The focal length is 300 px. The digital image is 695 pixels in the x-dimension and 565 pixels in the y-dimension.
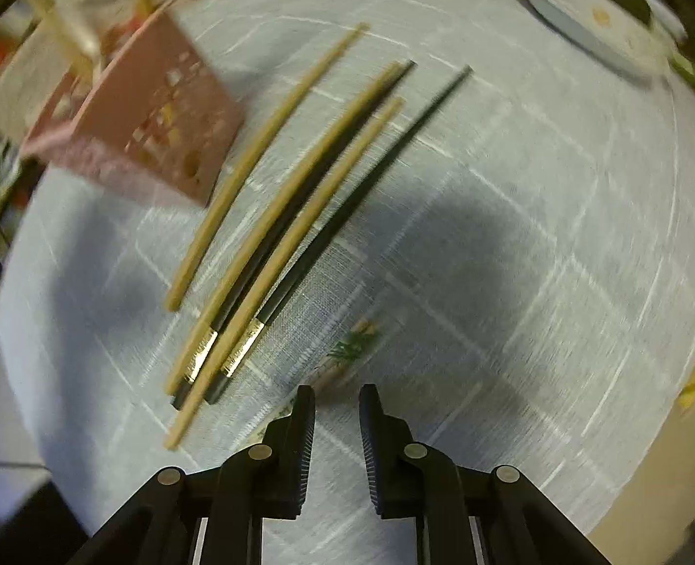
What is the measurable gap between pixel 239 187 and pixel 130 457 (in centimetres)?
18.7

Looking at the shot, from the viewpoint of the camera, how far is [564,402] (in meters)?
0.114

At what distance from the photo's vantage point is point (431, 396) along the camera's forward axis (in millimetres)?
124

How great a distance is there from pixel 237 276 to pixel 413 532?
159 millimetres

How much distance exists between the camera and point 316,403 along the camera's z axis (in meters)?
0.130

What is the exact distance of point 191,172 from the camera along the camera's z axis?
0.423 feet

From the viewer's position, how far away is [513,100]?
145 millimetres

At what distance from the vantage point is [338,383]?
0.130 meters

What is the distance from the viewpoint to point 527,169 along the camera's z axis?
13.7 cm

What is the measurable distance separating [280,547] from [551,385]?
0.169 metres

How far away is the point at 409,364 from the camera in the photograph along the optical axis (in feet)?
0.420

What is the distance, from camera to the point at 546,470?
0.108 meters

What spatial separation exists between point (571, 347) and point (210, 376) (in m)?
0.184

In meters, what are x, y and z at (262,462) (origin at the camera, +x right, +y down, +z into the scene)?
(-0.022, 0.047, 0.067)

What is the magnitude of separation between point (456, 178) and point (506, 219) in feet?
0.105

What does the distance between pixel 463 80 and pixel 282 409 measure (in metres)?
0.218

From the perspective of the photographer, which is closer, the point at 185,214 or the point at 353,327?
the point at 353,327

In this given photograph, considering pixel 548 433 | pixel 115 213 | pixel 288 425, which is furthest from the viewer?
pixel 115 213

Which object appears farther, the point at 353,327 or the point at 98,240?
the point at 98,240

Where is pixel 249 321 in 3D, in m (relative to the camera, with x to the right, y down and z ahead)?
(-0.047, 0.018, 0.138)

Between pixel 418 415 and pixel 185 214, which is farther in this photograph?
pixel 185 214

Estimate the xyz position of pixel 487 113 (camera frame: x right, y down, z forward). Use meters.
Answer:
(0.083, -0.103, 0.145)

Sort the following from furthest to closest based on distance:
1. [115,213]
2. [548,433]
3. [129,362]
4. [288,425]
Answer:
[115,213], [129,362], [548,433], [288,425]
